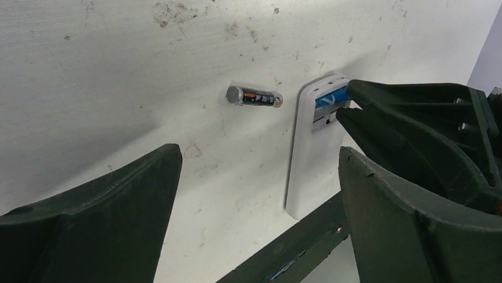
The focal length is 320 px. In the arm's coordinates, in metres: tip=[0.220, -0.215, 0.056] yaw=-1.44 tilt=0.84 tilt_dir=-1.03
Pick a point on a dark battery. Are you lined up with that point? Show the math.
Dark battery: pixel (242, 95)
Going straight down, the gripper lands at: (198, 110)
Gap right in the image: about 0.026 m
Gap up in the image: about 0.002 m
Image right, in the arm's axes = (cos(yaw), sin(yaw)) = (cos(-1.44), sin(-1.44)) = (0.130, -0.991)
Image up, in the arm's axes = (-sin(yaw), cos(yaw)) = (0.991, 0.130)
Move = gap right * image right + gap up * image up = 0.026 * (0.130, -0.991) + 0.002 * (0.991, 0.130) = (0.005, -0.026) m
Goal = tip + move = (0.220, -0.215) + (0.005, -0.026) = (0.225, -0.241) m
Distance to move = sqrt(0.005^2 + (-0.026)^2) = 0.026 m
Lined up (within 0.02 m)? 0.026 >= 0.02, so no
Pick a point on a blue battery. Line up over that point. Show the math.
Blue battery: pixel (336, 96)
Going straight down, the gripper lands at: (198, 110)
Gap right in the image: about 0.110 m
Gap up in the image: about -0.030 m (as if seen from straight overhead; perspective puts the point's pixel above the landing spot)
Image right, in the arm's axes = (cos(yaw), sin(yaw)) = (cos(-1.44), sin(-1.44)) = (0.130, -0.991)
Image up, in the arm's axes = (-sin(yaw), cos(yaw)) = (0.991, 0.130)
Move = gap right * image right + gap up * image up = 0.110 * (0.130, -0.991) + (-0.030) * (0.991, 0.130) = (-0.015, -0.113) m
Goal = tip + move = (0.220, -0.215) + (-0.015, -0.113) = (0.205, -0.328) m
Distance to move = sqrt((-0.015)^2 + (-0.113)^2) = 0.114 m
Lined up already (within 0.02 m)? 0.114 >= 0.02, so no
